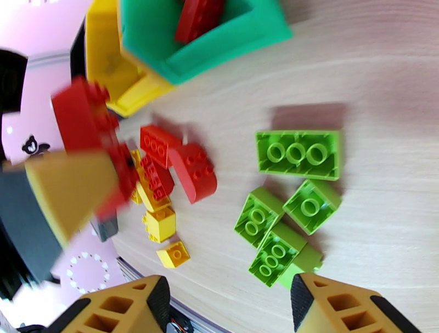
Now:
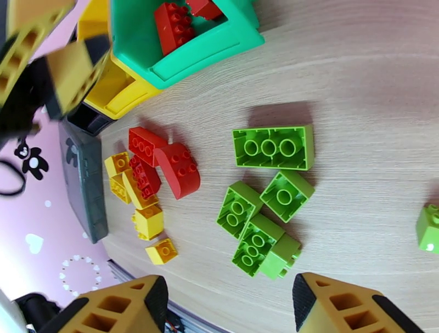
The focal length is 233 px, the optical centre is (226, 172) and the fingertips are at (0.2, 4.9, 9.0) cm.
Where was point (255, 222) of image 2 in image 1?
[276, 231]
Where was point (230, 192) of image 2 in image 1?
[250, 199]
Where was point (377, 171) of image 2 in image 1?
[407, 182]
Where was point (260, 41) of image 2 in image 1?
[288, 34]
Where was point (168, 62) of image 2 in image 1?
[184, 54]
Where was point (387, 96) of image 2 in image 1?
[421, 101]
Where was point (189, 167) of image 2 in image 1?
[205, 169]
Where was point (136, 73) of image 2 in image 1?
[149, 67]
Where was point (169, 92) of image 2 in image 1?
[185, 88]
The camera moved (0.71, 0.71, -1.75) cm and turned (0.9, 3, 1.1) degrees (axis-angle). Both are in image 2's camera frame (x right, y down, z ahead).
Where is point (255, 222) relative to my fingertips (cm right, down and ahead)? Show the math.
Same point in image 1: (276, 231)
Lens distortion: small, but the shift is too small to rely on once the turn is undone
Estimated depth ≈ 20.6 cm
Right of the camera = (x - centre x) * depth / focal length = (255 - 226) * 20.6 / 233 = 2.6 cm
Down from the camera = (y - centre y) * depth / focal length = (222 - 172) * 20.6 / 233 = 4.4 cm
From the fingertips = (right, down, depth) - fingertips = (2.6, 4.4, 20.6) - (0.2, 4.9, 9.0) = (2.4, -0.5, 11.6) cm
Is that point where the fingertips would close? no
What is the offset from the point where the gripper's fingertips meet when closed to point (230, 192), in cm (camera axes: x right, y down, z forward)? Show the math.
Same point in image 1: (250, 199)
Lens distortion: small
Corrected for the turn = (250, 199) rotated by (-0.9, -3, -1.1) degrees = (238, 202)
Disparity in y = 202 - 192 = 10 px
Pixels from centre = 202 - 172 = 30 px
Depth = (focal length * move down - pixels from centre * move ahead) / disparity = (233 * 0.71 - 30 * (-1.75)) / 10 = (165.43 - (-52.5)) / 10 = 217.93 / 10 = 21.8 cm
Right of the camera = (x - centre x) * depth / focal length = (230 - 226) * 21.8 / 233 = 0.4 cm
Down from the camera = (y - centre y) * depth / focal length = (192 - 172) * 21.8 / 233 = 1.9 cm
From the fingertips = (right, down, depth) - fingertips = (0.4, 1.9, 21.8) - (0.2, 4.9, 9.0) = (0.2, -3.0, 12.8) cm
Is that point where the fingertips would close? no
